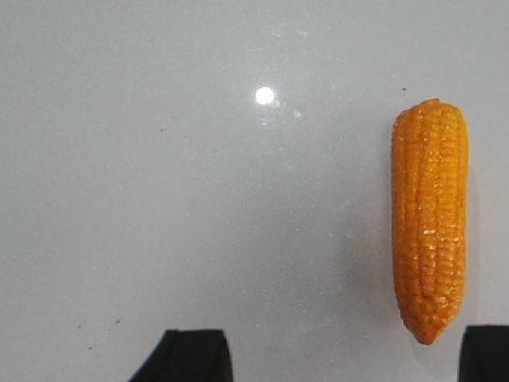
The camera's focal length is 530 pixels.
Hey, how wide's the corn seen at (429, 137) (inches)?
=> 1.5 inches
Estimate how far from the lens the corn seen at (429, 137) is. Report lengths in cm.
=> 29.3 centimeters
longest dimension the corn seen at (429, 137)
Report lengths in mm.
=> 134 millimeters
